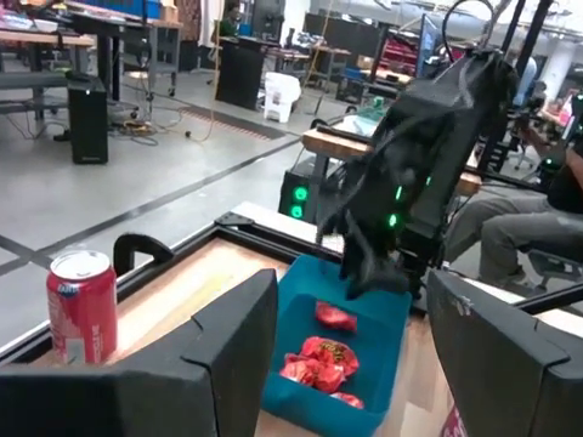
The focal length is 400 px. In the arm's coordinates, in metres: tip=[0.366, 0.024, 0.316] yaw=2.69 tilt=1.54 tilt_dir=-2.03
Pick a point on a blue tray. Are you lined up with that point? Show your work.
Blue tray: at (300, 404)
Going straight down, the gripper lands: below the image
Gap right in the image ≈ 0.023 m
Gap up in the image ≈ 0.219 m
Image right, in the arm's axes = (cos(yaw), sin(yaw)) = (cos(2.69), sin(2.69)) = (-0.900, 0.436)
Image up, in the arm's axes = (-sin(yaw), cos(yaw)) = (-0.436, -0.900)
Move = gap right · image right + gap up · image up = 0.023 · (-0.900, 0.436) + 0.219 · (-0.436, -0.900) = (-0.116, -0.187) m
New position = tip + move = (0.366, 0.024) + (-0.116, -0.187) = (0.250, -0.163) m
Length of the move = √((-0.116)² + (-0.187)²) = 0.220 m
Lined up (within 0.02 m)? 0.220 ≥ 0.02, so no
